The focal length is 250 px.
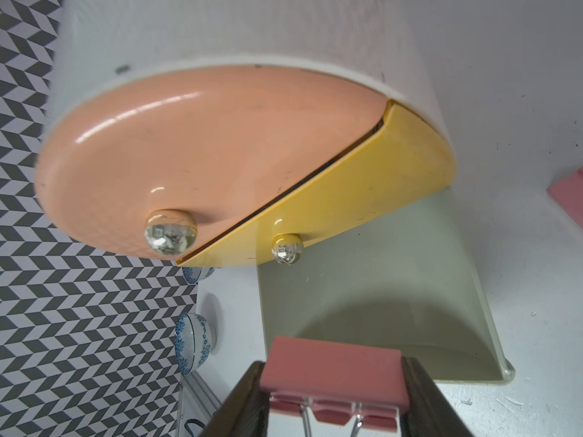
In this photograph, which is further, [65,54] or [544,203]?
[544,203]

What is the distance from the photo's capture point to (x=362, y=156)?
3.54 inches

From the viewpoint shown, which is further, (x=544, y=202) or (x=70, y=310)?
(x=70, y=310)

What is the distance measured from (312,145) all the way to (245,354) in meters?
0.439

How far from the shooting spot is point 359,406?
0.073 m

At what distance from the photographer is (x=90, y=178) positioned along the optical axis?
87 millimetres

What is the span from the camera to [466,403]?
0.638 ft

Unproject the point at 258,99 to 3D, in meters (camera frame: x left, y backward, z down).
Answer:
(0.008, -0.065, -0.029)

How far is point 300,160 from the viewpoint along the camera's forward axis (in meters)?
0.088

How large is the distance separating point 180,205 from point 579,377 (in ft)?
0.892

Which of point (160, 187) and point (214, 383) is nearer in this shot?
point (160, 187)

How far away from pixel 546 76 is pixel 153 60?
26.5 cm

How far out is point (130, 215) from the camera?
0.113 metres

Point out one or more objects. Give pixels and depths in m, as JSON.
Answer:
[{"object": "pink binder clip", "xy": [332, 370], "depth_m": 0.078}]

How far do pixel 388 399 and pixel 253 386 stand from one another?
4.2 cm

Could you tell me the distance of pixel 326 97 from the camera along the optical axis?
2.67 inches

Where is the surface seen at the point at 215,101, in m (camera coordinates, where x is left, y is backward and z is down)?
(0.019, -0.064, -0.028)

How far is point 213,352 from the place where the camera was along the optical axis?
20.70 inches
